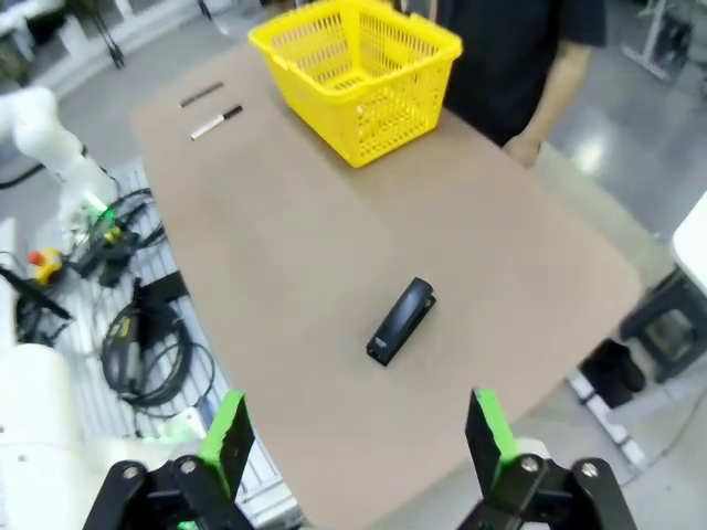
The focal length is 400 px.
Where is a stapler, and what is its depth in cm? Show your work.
Pixel: (400, 320)
Edges: (373, 358), (429, 283)
Size in the image = sqrt((429 - 373)^2 + (358 - 283)^2) = 94 px
Actual size: about 11.8 cm
Distance = focal length * actual size / size in the image = 400 * 11.8 / 94 = 50.2 cm
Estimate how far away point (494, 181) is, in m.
0.645
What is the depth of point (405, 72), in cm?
52.8
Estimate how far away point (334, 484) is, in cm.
44.7
